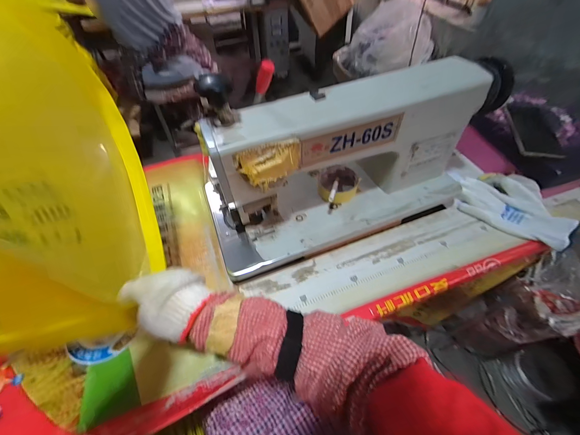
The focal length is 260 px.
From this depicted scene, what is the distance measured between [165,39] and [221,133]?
1.222 m

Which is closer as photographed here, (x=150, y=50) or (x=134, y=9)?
(x=134, y=9)

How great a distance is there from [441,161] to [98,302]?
0.690m

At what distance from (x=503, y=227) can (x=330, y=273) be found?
0.378m

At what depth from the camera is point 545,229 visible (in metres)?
0.498

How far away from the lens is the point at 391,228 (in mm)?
554

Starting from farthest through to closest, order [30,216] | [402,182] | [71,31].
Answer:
[71,31] > [402,182] > [30,216]

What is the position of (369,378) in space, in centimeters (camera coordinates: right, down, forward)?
(7.4, 15.1, 24.3)

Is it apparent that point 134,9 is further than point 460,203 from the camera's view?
Yes

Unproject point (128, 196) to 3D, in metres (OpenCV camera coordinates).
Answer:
(-0.234, -0.030, 0.375)

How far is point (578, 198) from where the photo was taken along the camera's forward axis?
61.4cm

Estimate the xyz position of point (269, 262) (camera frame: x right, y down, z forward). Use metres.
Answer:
(-0.036, 0.079, 0.451)

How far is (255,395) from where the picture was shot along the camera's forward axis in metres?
0.486

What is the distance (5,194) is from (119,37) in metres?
1.230

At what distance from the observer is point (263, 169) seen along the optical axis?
0.355m

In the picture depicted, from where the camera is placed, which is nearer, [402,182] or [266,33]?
[402,182]

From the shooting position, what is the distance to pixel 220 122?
0.345 meters

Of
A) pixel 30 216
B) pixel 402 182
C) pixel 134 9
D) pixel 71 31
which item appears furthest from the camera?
pixel 71 31

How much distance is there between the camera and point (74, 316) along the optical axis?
416 mm

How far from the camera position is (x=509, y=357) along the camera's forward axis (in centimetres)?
101.8

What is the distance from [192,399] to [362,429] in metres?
0.251

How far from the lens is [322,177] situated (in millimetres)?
552

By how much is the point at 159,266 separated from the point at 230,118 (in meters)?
0.243
